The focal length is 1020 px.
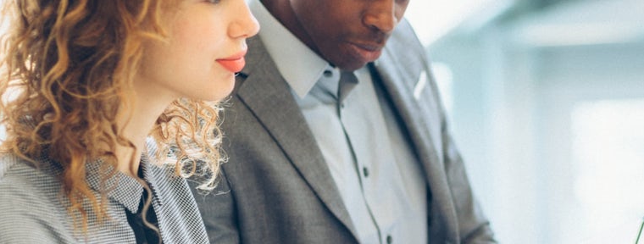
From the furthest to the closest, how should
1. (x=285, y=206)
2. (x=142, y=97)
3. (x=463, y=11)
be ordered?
1. (x=463, y=11)
2. (x=285, y=206)
3. (x=142, y=97)

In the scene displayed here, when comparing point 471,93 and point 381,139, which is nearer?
point 381,139

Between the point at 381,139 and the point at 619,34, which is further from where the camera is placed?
the point at 619,34

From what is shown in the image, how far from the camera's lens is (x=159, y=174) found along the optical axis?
1.47m

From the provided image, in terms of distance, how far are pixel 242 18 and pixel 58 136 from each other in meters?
0.26

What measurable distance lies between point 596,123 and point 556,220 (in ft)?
2.84

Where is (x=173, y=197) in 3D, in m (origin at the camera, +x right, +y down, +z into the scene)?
(-0.21, 0.11, 1.47)

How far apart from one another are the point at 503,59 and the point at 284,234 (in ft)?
16.4

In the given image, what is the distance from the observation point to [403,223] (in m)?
1.86

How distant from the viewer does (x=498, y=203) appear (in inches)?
236

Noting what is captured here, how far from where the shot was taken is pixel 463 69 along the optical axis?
578 centimetres

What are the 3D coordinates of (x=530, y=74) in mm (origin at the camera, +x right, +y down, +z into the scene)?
(1480, -334, 7159)

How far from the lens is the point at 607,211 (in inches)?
295

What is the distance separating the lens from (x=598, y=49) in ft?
24.2

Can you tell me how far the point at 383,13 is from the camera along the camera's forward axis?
1.67 m

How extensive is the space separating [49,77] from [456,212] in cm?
95

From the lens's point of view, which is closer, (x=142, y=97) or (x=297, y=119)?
(x=142, y=97)

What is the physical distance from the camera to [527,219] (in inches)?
259

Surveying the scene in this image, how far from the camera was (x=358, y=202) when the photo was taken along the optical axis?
181 cm

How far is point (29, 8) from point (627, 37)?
649 centimetres

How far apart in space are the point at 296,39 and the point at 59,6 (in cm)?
61

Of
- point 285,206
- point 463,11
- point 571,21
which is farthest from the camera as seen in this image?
point 571,21

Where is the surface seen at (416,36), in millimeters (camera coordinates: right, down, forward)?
(192, -175, 2071)
